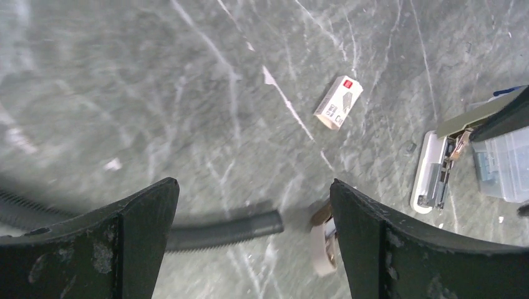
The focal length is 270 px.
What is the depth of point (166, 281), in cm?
26.8
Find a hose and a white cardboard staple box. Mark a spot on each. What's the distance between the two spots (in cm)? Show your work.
Hose: at (24, 214), depth ≈ 21.7 cm
White cardboard staple box: at (333, 109), depth ≈ 29.0 cm
Offset across the image ≈ 28.7 cm
Depth offset = 29.0 - 21.7 = 7.3 cm
Straight-line distance = √(offset across the image² + depth offset²) = √(28.7² + 7.3²) = 29.6 cm
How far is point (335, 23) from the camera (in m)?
0.312
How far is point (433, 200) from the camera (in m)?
0.315
